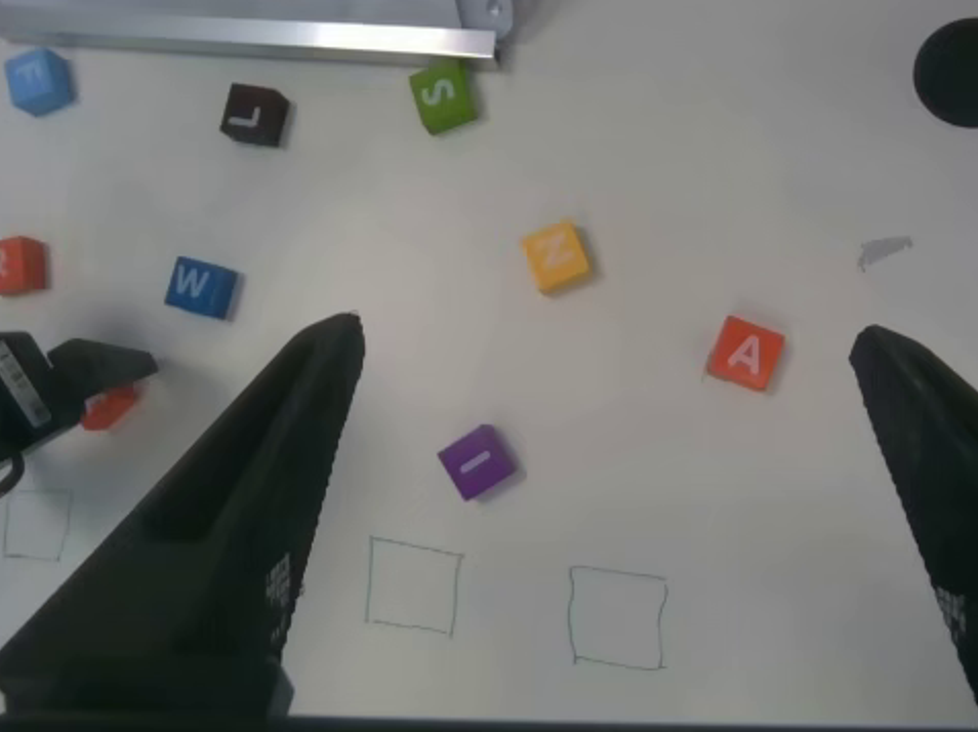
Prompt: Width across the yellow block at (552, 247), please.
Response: Approximately 2.8 cm.

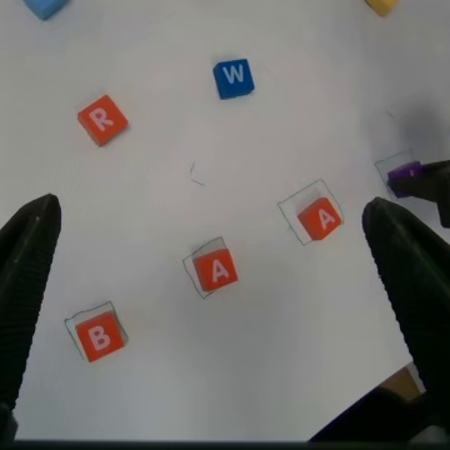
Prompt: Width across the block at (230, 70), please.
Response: Approximately 3.4 cm.

